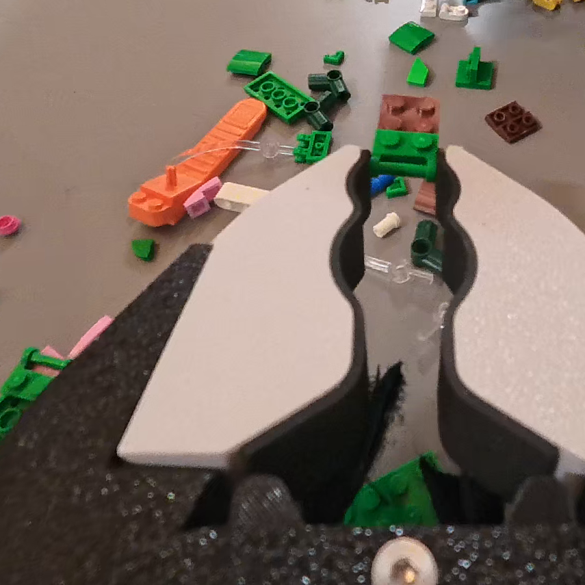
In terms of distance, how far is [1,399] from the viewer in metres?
0.193

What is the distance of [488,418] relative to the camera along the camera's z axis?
6.8cm

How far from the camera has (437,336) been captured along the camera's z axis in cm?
17.6

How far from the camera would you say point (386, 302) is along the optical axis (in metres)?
0.186

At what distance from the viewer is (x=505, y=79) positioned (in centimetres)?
22.4

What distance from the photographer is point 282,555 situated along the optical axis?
57 mm

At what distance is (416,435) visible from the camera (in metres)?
0.164

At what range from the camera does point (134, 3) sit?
0.307m

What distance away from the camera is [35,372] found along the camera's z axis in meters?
0.194
